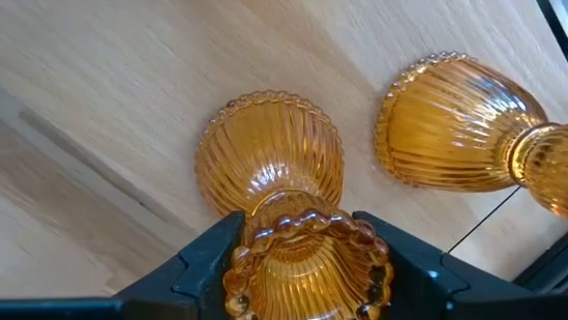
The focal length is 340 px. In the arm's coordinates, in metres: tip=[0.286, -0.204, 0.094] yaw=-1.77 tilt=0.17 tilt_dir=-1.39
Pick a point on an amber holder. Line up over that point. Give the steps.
Amber holder: pixel (276, 176)
Spot straight below the gripper: (303, 223)
Error right in the image: about -0.005 m
Error up in the image: about 0.011 m
Image right, in the arm's axes = (cos(yaw), sin(yaw)) = (cos(-1.77), sin(-1.77)) = (-0.198, -0.980)
Image up, in the arm's axes = (-sin(yaw), cos(yaw)) = (0.980, -0.198)
Move = error right * image right + error up * image up = -0.005 * (-0.198, -0.980) + 0.011 * (0.980, -0.198) = (0.012, 0.003) m
Target = tip + move = (0.286, -0.204) + (0.012, 0.003) = (0.298, -0.201) m
Distance to move = sqrt(0.012^2 + 0.003^2) = 0.012 m
Already lined up (within 0.02 m)? 0.012 < 0.02, so yes
